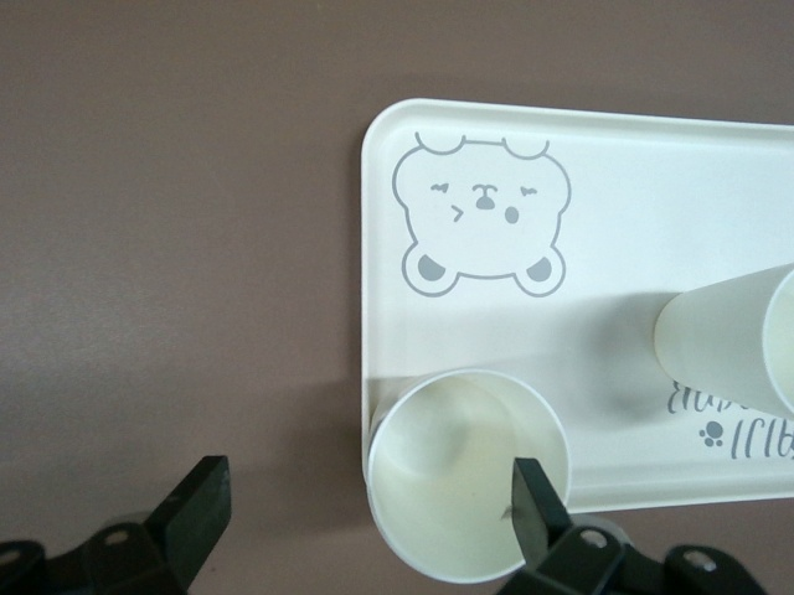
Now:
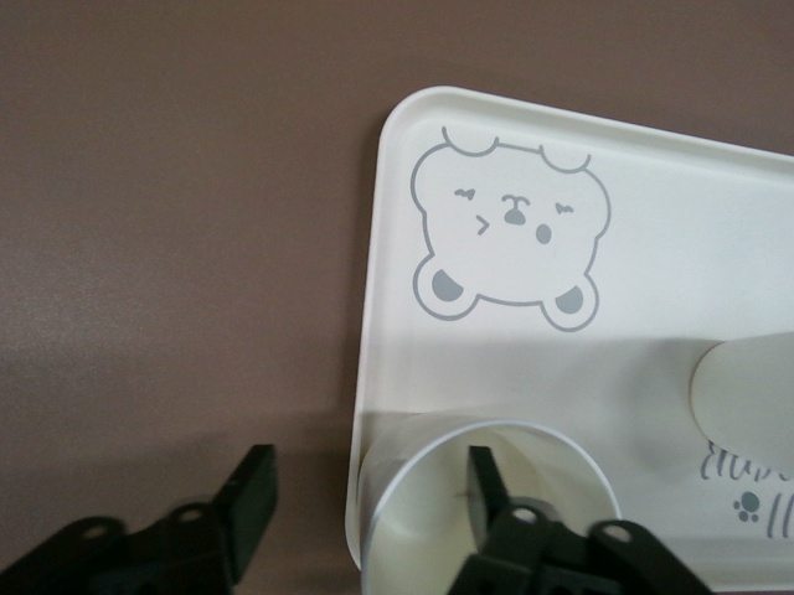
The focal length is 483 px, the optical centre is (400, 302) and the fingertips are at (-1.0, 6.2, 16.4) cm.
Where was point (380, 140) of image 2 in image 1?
[362, 151]
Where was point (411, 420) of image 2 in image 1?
[408, 382]
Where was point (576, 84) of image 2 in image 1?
[531, 80]
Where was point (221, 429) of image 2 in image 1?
[255, 402]
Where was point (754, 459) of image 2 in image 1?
[716, 393]
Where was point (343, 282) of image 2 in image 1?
[343, 273]
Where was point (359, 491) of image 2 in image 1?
[370, 441]
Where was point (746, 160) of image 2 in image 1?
[689, 130]
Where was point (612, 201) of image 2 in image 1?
[571, 179]
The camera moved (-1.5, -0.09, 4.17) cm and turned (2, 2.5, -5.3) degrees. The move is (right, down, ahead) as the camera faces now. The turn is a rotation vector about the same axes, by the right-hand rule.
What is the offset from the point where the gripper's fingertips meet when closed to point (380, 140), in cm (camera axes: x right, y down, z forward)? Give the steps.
Same point in image 1: (362, 151)
Lens distortion: small
With the camera's turn undone = (362, 151) rotated by (-2, -2.5, 5.3) degrees = (355, 165)
Shift in x = 355 - 380 = -25 px
Pixels from centre = 355 - 400 = -45 px
Depth = (focal length × move right - pixels from centre × move ahead) / shift = (483 × (-1.5) - (-45) × 4.17) / (-25) = (-724.5 - (-187.65)) / (-25) = -536.85 / (-25) = 21.5 cm
Right of the camera = (x - centre x) × depth / focal length = (380 - 400) × 21.5 / 483 = -0.9 cm
Down from the camera = (y - centre y) × depth / focal length = (140 - 302) × 21.5 / 483 = -7.2 cm
From the fingertips = (right, down, depth) - fingertips = (-0.9, -7.2, 21.5) - (-1.0, 6.2, 16.4) = (0.1, -13.4, 5.1) cm
If I closed now, would that point be between the fingertips? no
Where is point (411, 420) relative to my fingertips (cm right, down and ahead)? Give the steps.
Same point in image 1: (408, 382)
Lens distortion: small
With the camera's turn undone = (408, 382) rotated by (-2, -2.5, 5.3) degrees = (379, 399)
Shift in x = 379 - 411 = -32 px
Pixels from centre = 379 - 400 = -21 px
Depth = (focal length × move right - pixels from centre × move ahead) / shift = (483 × (-1.5) - (-21) × 4.17) / (-32) = (-724.5 - (-87.57)) / (-32) = -636.93 / (-32) = 19.9 cm
Right of the camera = (x - centre x) × depth / focal length = (411 - 400) × 19.9 / 483 = 0.5 cm
Down from the camera = (y - centre y) × depth / focal length = (420 - 302) × 19.9 / 483 = 4.9 cm
From the fingertips = (right, down, depth) - fingertips = (0.5, 4.9, 19.9) - (-1.0, 6.2, 16.4) = (1.5, -1.3, 3.5) cm
If I closed now, would that point be between the fingertips? no
